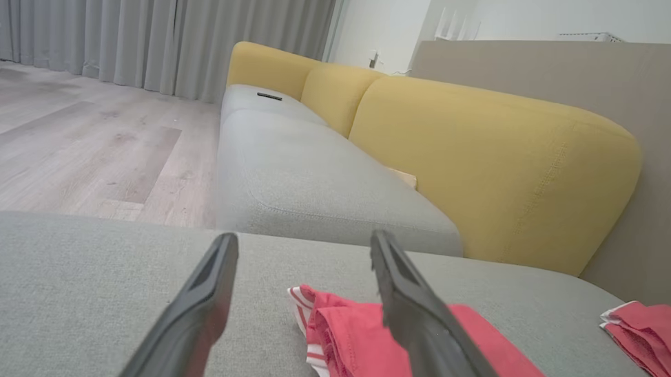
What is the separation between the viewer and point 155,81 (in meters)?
3.37

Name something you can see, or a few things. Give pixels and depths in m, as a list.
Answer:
- garment [343, 356]: 0.222 m

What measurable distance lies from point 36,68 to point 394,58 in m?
3.30

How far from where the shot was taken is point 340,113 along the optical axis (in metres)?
1.93

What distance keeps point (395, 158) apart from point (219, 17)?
2945 mm

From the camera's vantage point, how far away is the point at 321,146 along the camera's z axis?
113.5 cm

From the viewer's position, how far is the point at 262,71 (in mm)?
2834

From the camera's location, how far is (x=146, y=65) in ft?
10.85

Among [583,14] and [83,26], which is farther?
[83,26]

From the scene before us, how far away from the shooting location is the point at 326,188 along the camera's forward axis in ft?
2.53

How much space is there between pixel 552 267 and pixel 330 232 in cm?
57.2

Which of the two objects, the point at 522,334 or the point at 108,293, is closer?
the point at 108,293

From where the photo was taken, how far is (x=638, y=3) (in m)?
1.17

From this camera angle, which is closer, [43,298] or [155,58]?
[43,298]

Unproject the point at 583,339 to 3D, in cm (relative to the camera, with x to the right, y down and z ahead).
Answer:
(31.0, 19.0, 42.8)

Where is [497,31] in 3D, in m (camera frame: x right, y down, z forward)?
(0.787, -0.767, 1.765)

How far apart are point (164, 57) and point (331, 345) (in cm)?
380.8

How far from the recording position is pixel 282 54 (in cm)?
285.7
